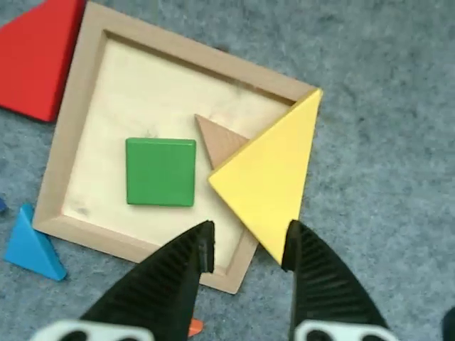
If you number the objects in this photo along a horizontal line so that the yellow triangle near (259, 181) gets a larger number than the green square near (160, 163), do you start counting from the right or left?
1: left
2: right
1
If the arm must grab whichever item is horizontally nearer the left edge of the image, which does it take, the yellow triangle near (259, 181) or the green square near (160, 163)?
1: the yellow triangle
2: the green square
2
